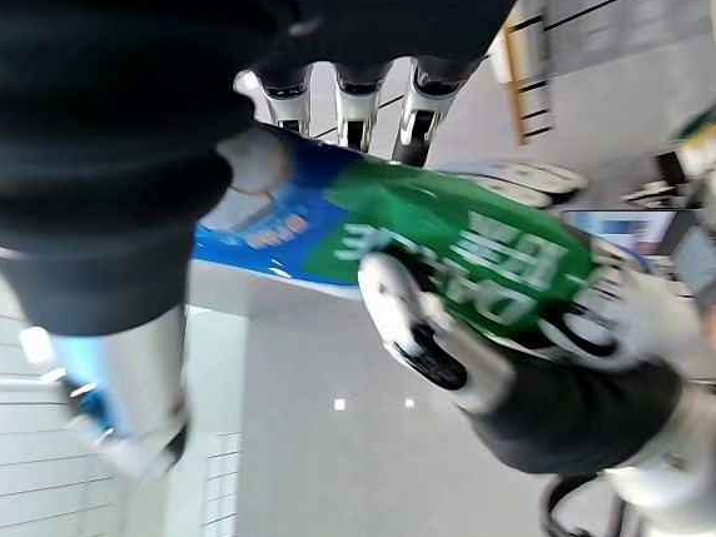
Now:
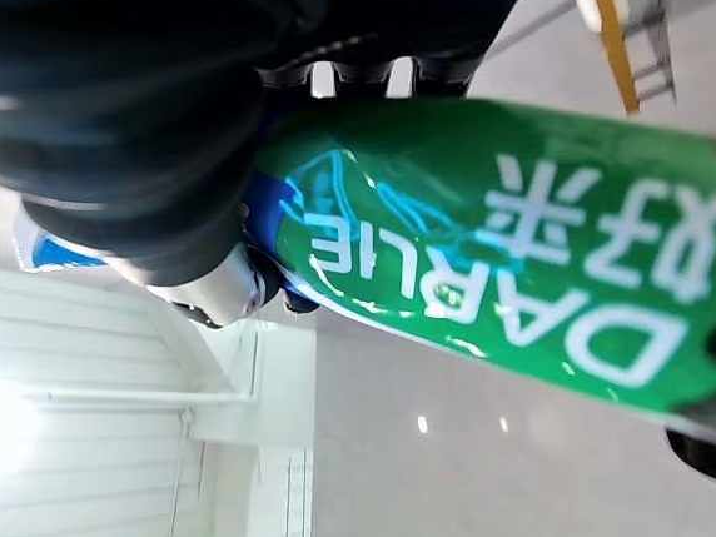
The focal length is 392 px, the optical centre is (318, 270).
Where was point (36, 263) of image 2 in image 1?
hidden
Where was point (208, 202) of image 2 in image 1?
on the gripper
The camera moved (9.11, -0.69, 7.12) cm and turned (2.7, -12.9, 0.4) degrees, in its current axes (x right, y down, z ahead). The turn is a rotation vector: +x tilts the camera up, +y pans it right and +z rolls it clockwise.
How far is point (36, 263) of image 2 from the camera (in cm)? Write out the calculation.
In image 1: hidden, so can't triangulate
Estimated depth ≈ 16.8 cm
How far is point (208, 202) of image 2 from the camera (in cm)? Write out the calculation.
In image 1: it moves with the camera, so can't triangulate
Estimated depth ≈ 6.8 cm
